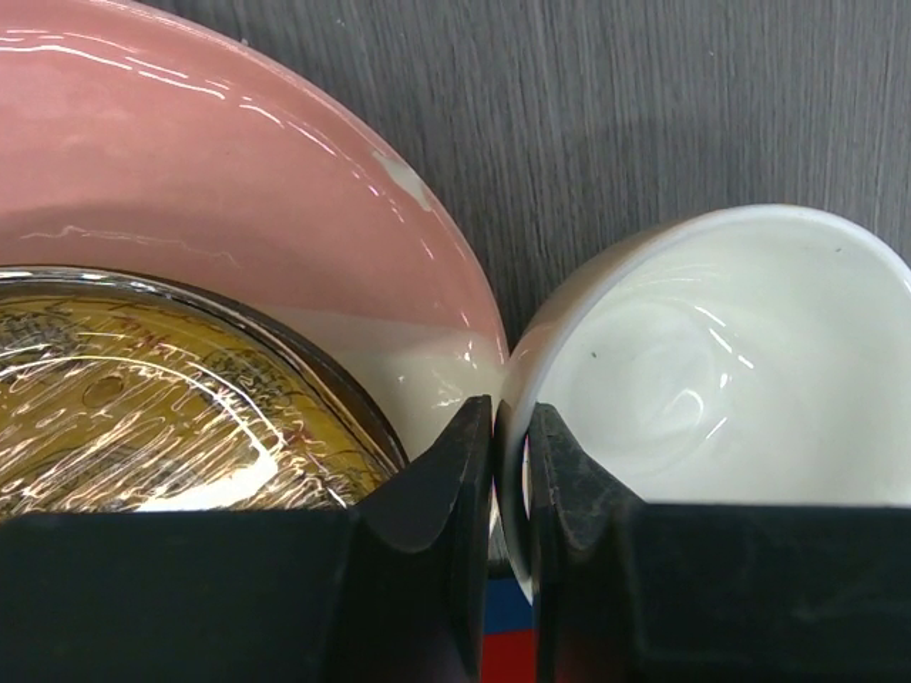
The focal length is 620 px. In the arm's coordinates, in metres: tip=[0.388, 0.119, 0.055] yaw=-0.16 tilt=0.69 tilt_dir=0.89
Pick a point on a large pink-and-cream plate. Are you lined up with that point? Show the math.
Large pink-and-cream plate: pixel (128, 148)
Spot straight below the gripper: (470, 385)
Gap right in the image ~ -0.074 m
Gap up in the image ~ 0.063 m
Image right, in the arm's axes = (cos(yaw), sin(yaw)) = (cos(-0.16), sin(-0.16)) = (0.987, -0.159)
Image up, in the arm's axes = (-sin(yaw), cos(yaw)) = (0.159, 0.987)
Move = gap right * image right + gap up * image up = -0.074 * (0.987, -0.159) + 0.063 * (0.159, 0.987) = (-0.063, 0.074) m
Target = tip + move = (0.388, 0.119) + (-0.063, 0.074) = (0.325, 0.193) m
Length of the move = sqrt((-0.063)**2 + 0.074**2) = 0.097 m
Lined up (within 0.02 m)? 0.097 >= 0.02, so no
